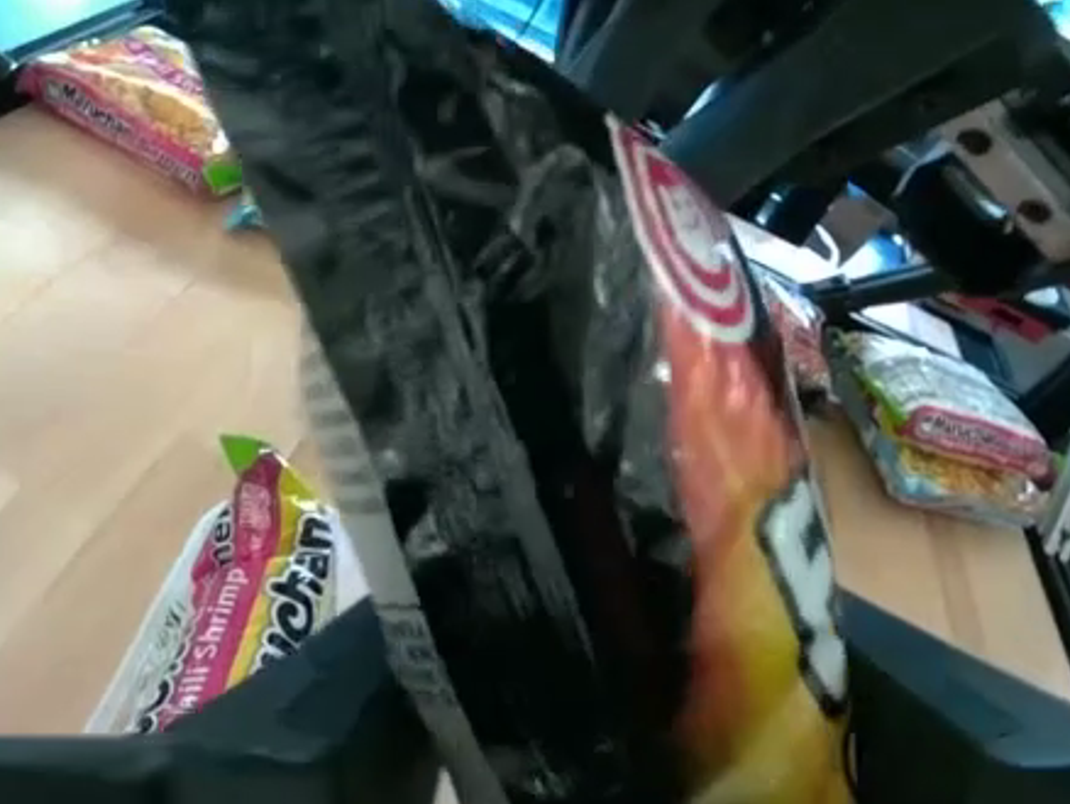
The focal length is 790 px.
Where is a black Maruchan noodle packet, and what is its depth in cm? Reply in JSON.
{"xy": [550, 384], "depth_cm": 5.8}
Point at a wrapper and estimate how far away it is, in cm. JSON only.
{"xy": [120, 86], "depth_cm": 44.7}
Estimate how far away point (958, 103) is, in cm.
12.7
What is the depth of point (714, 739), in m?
0.064
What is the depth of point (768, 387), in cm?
6.7
